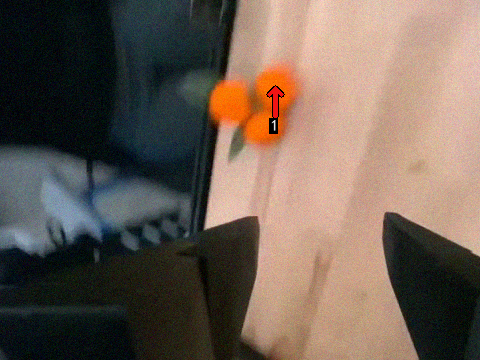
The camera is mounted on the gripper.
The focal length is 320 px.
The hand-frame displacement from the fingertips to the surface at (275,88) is 0.9 in left, 1.1 in up and 10.0 in forward.
